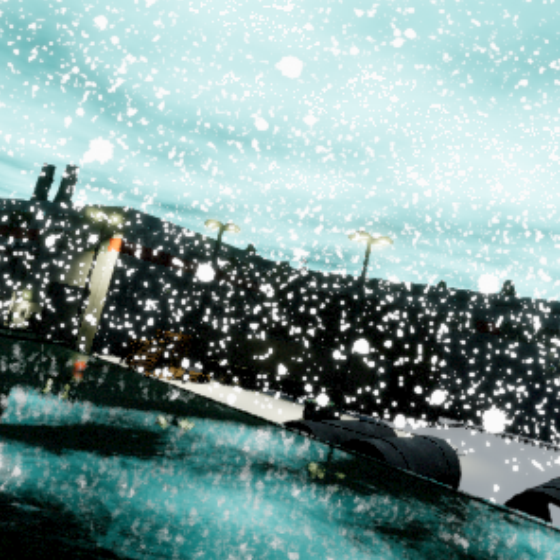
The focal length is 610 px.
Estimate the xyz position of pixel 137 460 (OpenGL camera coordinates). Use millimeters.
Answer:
(-429, -540, -2015)

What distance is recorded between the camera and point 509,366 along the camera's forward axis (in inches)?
1974

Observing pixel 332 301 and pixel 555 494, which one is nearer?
pixel 555 494

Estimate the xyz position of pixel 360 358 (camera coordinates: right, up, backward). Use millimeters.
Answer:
(5498, -4976, -41017)

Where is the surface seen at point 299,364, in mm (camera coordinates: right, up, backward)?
(1578, -5605, -43600)

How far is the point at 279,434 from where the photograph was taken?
3075mm

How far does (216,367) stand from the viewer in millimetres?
43833

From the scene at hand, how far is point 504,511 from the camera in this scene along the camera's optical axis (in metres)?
2.29

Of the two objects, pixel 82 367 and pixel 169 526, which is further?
pixel 82 367

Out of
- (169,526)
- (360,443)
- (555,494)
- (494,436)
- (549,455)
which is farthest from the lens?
(494,436)

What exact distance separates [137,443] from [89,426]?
0.80 ft

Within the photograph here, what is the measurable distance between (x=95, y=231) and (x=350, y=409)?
937 inches

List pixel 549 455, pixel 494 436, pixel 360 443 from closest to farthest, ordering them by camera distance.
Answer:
pixel 360 443
pixel 549 455
pixel 494 436

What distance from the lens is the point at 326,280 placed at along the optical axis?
202ft

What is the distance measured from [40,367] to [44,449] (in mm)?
2015

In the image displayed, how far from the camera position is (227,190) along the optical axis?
1242 cm

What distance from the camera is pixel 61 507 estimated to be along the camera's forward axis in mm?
1460

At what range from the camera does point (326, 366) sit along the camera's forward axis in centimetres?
4237

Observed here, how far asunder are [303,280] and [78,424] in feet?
200

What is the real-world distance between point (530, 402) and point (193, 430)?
2028 inches

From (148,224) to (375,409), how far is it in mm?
22126

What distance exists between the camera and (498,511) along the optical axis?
7.46ft

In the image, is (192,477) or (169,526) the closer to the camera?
(169,526)
